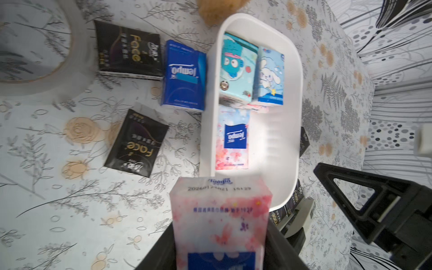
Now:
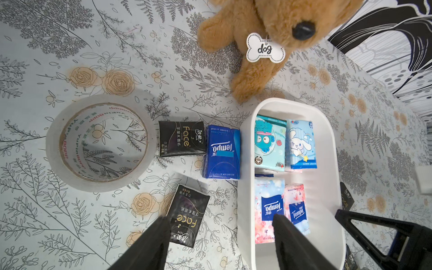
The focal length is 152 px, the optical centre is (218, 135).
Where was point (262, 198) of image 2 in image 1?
[226, 126]
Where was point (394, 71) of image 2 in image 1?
[363, 26]
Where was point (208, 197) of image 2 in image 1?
[166, 127]
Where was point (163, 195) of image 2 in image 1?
[110, 122]
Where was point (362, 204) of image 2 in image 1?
[315, 149]
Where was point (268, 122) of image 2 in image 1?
[239, 43]
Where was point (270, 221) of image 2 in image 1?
[232, 149]
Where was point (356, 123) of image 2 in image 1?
[322, 75]
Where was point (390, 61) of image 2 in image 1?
[362, 14]
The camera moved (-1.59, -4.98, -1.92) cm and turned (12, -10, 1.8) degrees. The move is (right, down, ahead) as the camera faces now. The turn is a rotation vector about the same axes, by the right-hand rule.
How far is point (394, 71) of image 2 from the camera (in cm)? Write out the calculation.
Same point in image 1: (363, 26)
Lens distortion: small, but non-square pixels can throw off triangulation
Depth by eye ≈ 44.6 cm
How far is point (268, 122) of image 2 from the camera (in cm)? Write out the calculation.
Same point in image 1: (239, 43)
Lens distortion: small, but non-square pixels can throw off triangulation
Depth by eye ≈ 22.2 cm
